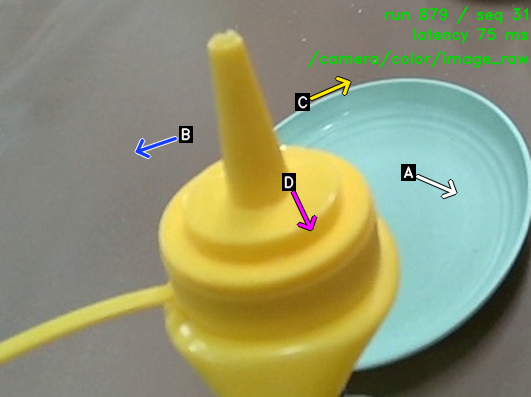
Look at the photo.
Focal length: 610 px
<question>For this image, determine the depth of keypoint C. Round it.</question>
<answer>46 cm</answer>
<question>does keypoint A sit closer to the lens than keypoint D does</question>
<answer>no</answer>
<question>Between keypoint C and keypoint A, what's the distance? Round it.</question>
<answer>15 cm</answer>
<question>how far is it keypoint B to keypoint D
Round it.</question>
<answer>44 cm</answer>
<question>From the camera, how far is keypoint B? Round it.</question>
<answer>52 cm</answer>
